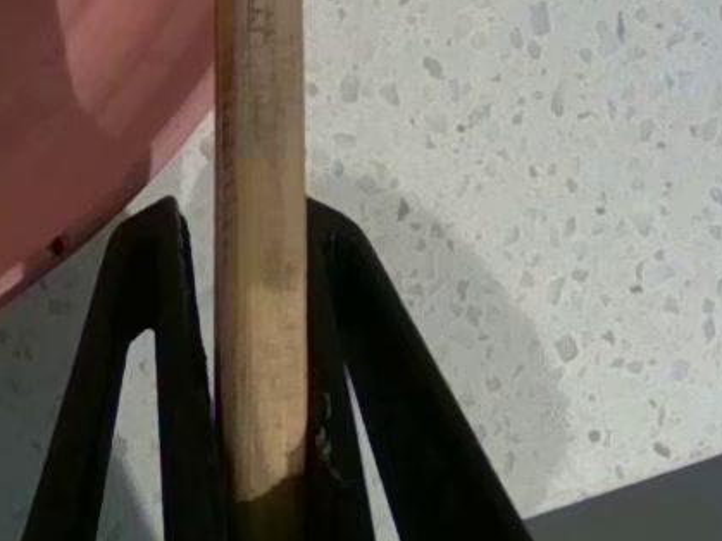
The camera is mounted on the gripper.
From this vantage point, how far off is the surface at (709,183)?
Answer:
About 0.227 metres
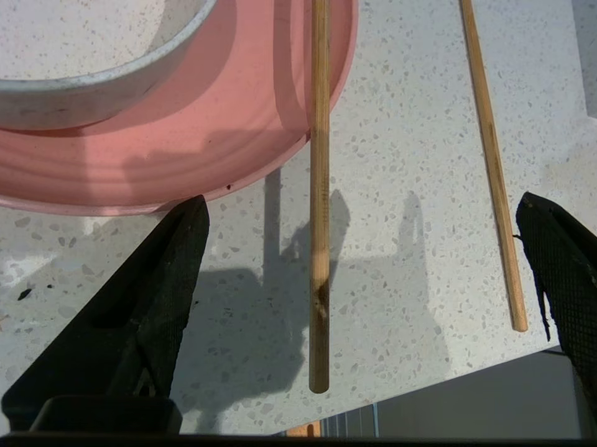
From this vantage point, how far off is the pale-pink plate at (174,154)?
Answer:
About 0.166 metres
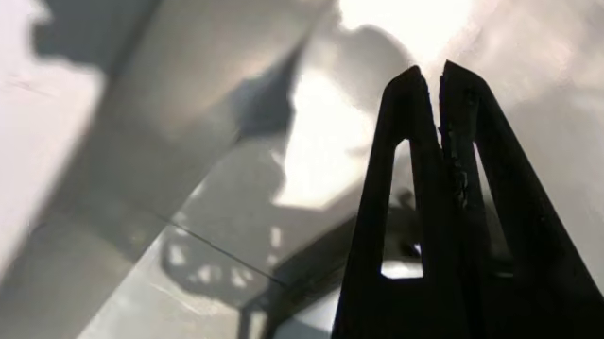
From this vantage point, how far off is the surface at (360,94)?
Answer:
About 0.991 metres
